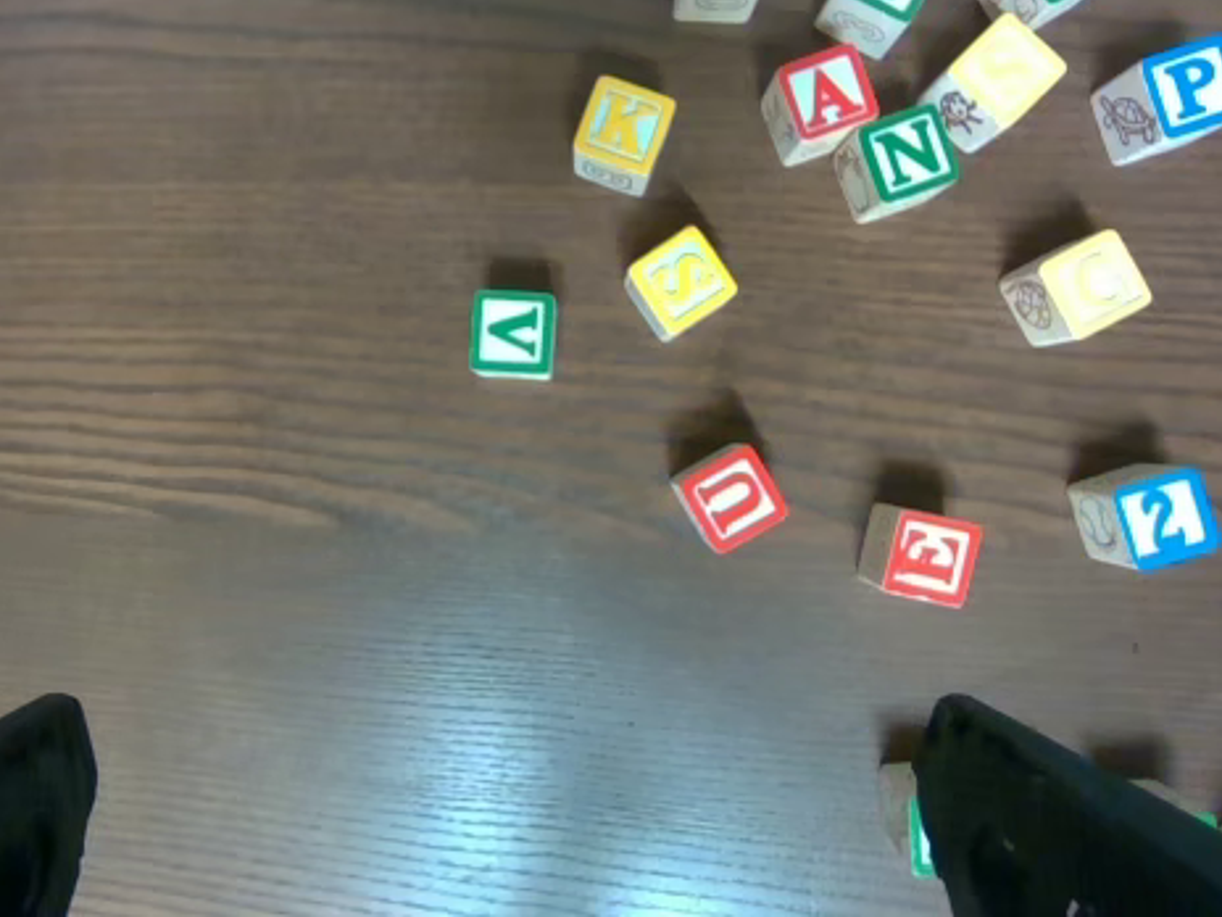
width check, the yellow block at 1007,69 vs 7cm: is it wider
no
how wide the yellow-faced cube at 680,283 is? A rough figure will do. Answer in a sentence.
The real-world width of the yellow-faced cube at 680,283 is close to 3cm.
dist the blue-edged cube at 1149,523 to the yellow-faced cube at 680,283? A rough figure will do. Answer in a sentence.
The direct distance between the blue-edged cube at 1149,523 and the yellow-faced cube at 680,283 works out to 18cm.
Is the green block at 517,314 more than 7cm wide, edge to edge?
no
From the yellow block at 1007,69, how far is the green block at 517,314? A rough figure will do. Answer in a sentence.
The green block at 517,314 lies at a distance from the yellow block at 1007,69 of about 19cm.
